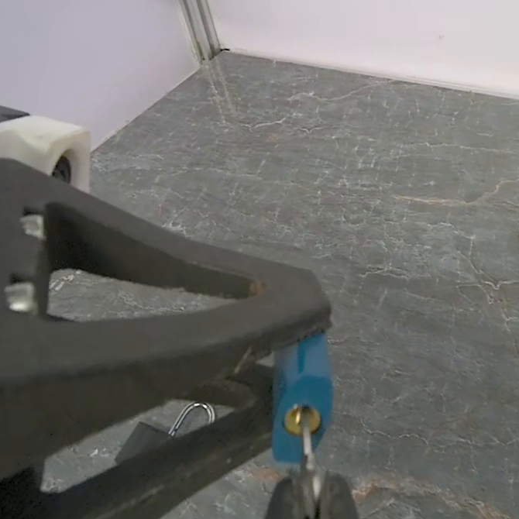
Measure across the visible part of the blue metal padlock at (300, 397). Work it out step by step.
Physical size ≈ 1.2 cm
Opposite edges: (273, 397), (331, 399)
Size in pixels = √((331 - 273)² + (399 - 397)²) = 58 px
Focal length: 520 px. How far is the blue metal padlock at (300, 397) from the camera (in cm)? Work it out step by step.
Distance = focal length · physical size / size in pixels = 520 · 1.2 / 58 = 10.8 cm
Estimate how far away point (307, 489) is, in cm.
8.8
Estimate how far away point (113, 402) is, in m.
0.09
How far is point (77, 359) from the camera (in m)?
0.08
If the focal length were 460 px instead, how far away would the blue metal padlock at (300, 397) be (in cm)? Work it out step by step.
Distance = focal length · physical size / size in pixels = 460 · 1.2 / 58 = 9.5 cm
